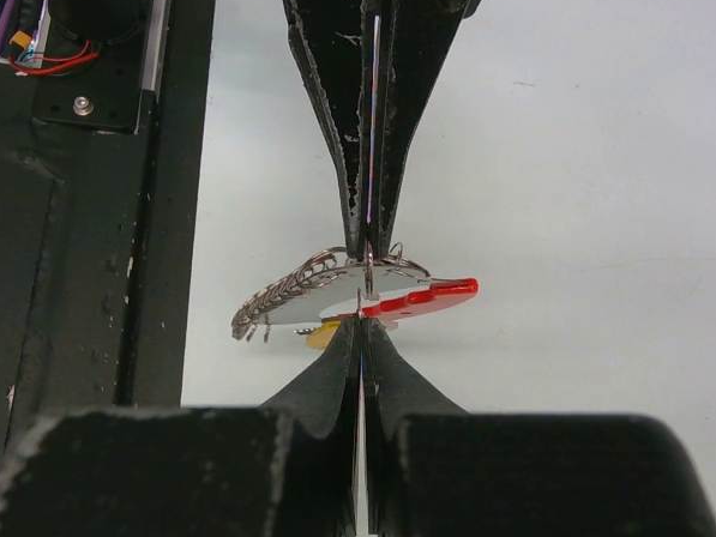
<question>Determine whether point <553, 7> or point <461, 112> is closer to the camera. Answer in JSON.</question>
<answer>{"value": "point <461, 112>"}</answer>
<question>Give me the depth of point <242, 299>. In centimetres, please. Answer in JSON.</question>
<answer>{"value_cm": 36.0}</answer>
<question>how far between point <553, 7> and point <690, 222>
In centimetres, please. Answer in JSON.</question>
<answer>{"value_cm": 28.3}</answer>
<question>Which is the more distant of point <662, 406> and point <112, 158>? Answer in JSON.</question>
<answer>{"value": "point <662, 406>"}</answer>
<question>Point <408, 409> — depth in centimetres? Answer in JSON.</question>
<answer>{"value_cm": 7.7}</answer>
<question>Depth of point <690, 222> from the viewer in centimetres? Answer in JSON.</question>
<answer>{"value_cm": 48.9}</answer>
<question>distance from point <112, 158> to point <408, 409> in centimetres? Answer in JSON.</question>
<answer>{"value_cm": 36.5}</answer>
<question>Please compute the straight-line distance between point <662, 406> and point <242, 299>. In centimetres, please. Answer in JSON.</question>
<answer>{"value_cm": 38.6}</answer>
